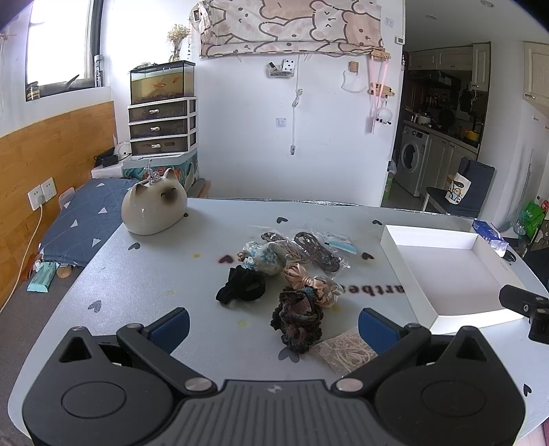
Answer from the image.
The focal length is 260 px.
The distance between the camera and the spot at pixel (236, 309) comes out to 0.4 meters.
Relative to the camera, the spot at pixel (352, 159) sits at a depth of 1.4 meters.
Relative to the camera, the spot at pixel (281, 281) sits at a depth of 0.5 meters.
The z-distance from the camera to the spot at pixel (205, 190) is 1.4 meters.
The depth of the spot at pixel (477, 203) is 1.5 meters.
